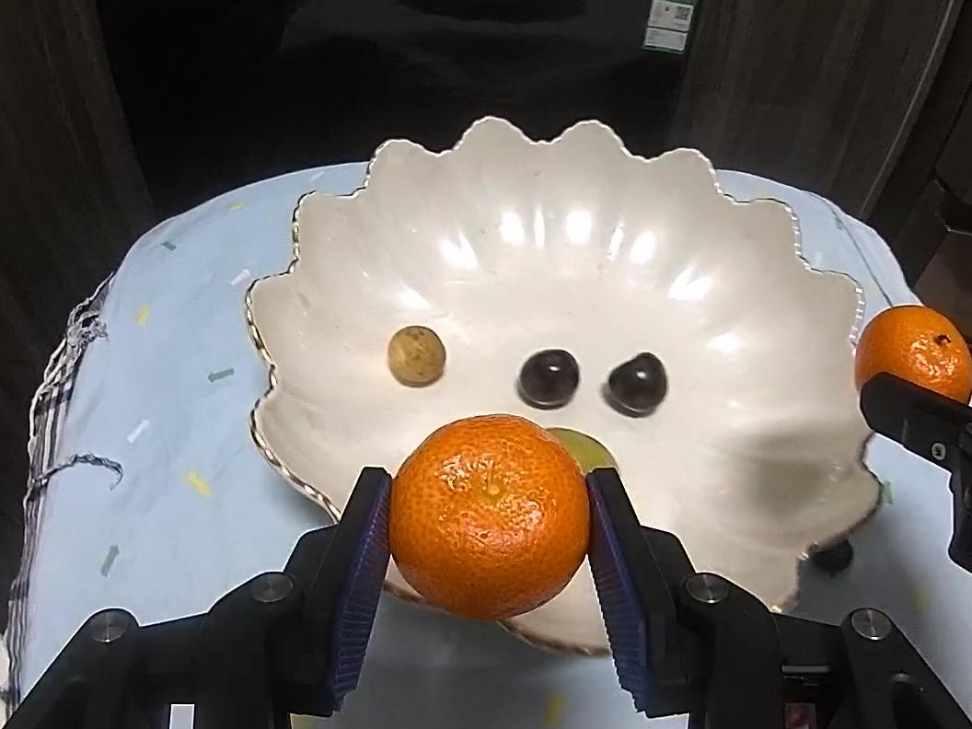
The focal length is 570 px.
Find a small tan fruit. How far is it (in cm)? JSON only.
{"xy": [414, 353], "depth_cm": 25.7}
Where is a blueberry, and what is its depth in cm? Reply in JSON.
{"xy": [548, 378], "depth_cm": 25.3}
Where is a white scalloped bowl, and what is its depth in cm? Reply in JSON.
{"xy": [512, 246], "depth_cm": 32.2}
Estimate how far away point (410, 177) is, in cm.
29.4
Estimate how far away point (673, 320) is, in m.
0.306
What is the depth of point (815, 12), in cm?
43.2
